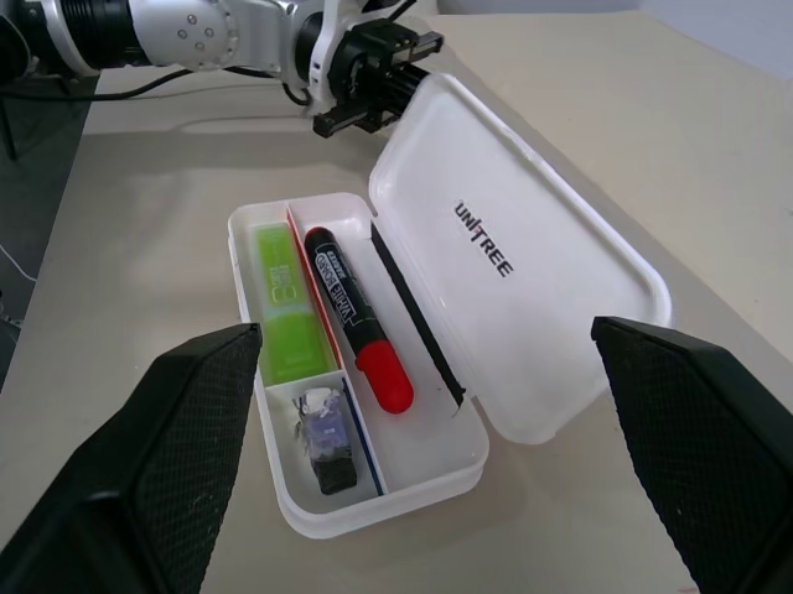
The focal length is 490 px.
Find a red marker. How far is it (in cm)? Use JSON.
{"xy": [376, 355], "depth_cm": 23.7}
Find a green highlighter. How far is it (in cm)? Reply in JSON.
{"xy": [295, 353], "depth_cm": 23.3}
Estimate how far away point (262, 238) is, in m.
0.291
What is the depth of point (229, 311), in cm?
26.8
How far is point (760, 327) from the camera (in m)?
0.297
